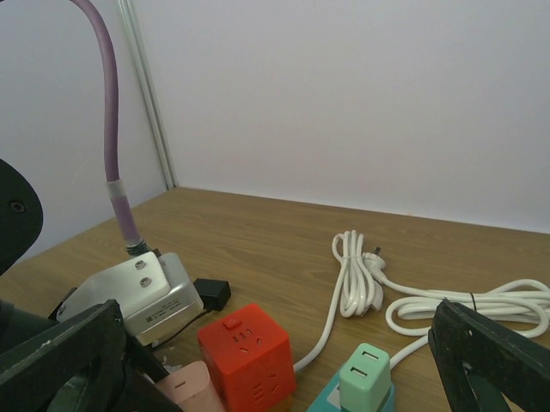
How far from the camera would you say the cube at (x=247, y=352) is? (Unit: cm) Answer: 25.5
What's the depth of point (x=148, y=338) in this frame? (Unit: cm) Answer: 18.4
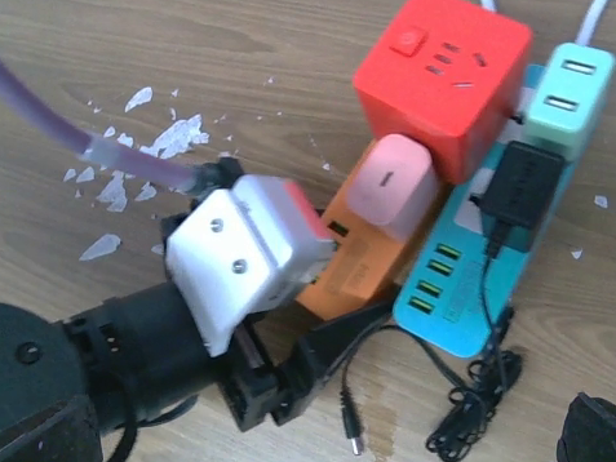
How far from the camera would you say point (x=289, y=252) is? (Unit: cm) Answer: 17.8
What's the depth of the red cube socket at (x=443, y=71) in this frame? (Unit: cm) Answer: 22.6
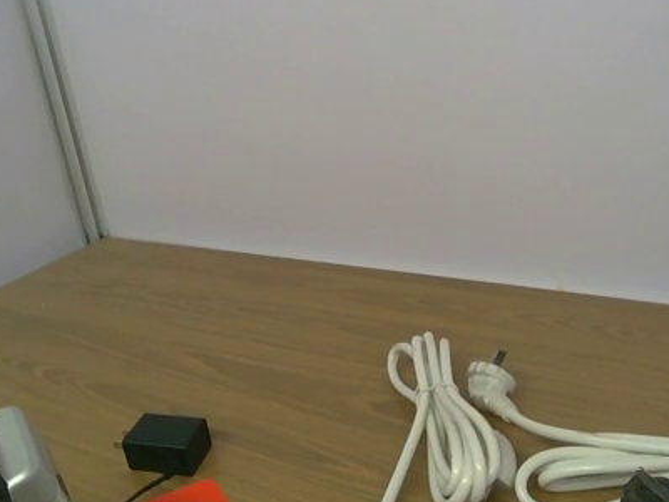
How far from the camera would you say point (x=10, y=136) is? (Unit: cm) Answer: 84.3
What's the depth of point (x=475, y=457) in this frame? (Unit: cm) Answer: 36.8
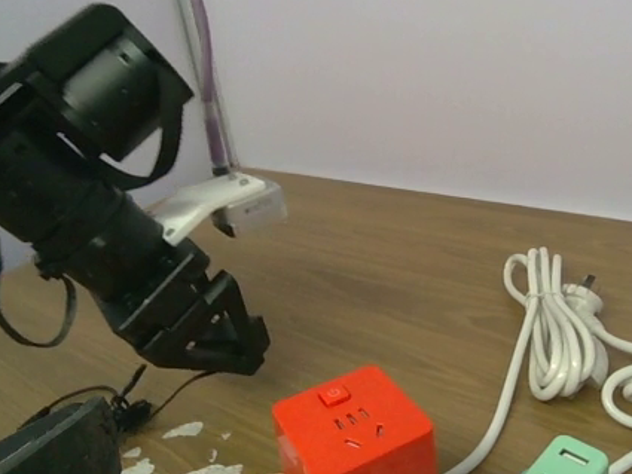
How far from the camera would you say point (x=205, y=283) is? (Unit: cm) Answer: 35.9
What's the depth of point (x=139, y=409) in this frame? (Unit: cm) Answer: 43.2
